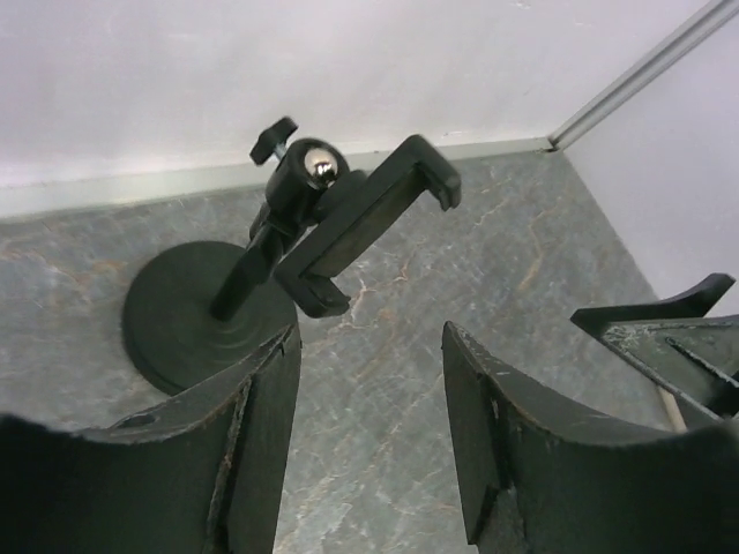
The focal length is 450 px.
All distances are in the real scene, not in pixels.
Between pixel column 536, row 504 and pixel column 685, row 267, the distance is 746mm.
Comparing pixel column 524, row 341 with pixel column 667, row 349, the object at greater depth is pixel column 524, row 341.
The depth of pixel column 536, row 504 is 62mm.
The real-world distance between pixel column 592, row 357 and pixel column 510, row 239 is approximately 163mm.
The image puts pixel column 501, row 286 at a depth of 483mm.
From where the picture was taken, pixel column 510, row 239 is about 530mm away.
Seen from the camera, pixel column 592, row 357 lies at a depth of 512mm.
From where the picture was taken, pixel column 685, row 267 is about 665mm away.
